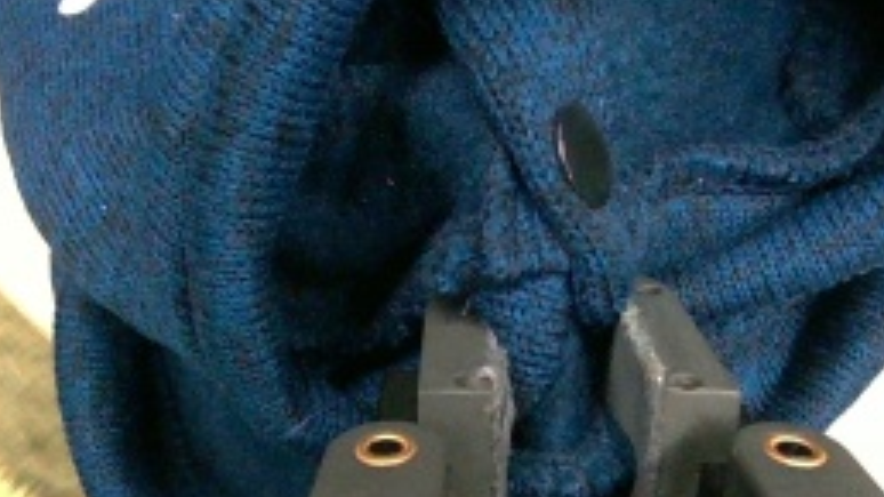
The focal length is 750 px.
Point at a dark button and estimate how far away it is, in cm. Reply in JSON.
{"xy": [584, 152], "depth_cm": 8.8}
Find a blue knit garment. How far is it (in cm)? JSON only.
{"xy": [710, 80], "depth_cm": 9.7}
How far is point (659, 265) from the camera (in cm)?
10.2
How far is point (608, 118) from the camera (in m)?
0.092
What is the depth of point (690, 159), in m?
0.097
